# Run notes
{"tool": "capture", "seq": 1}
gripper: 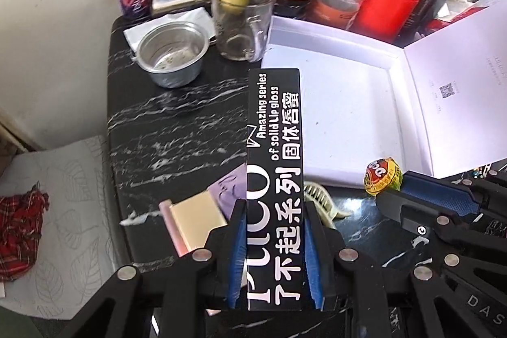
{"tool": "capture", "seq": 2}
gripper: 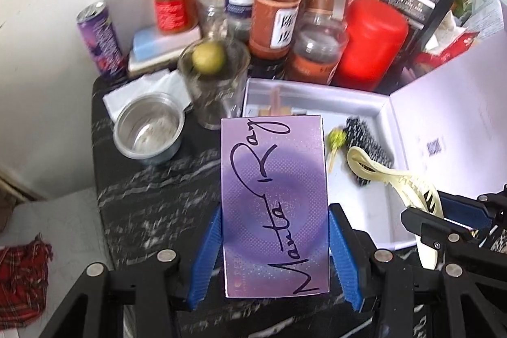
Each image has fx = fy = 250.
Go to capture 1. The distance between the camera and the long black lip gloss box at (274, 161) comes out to 4 in.
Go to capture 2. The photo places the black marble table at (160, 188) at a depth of 12 in.
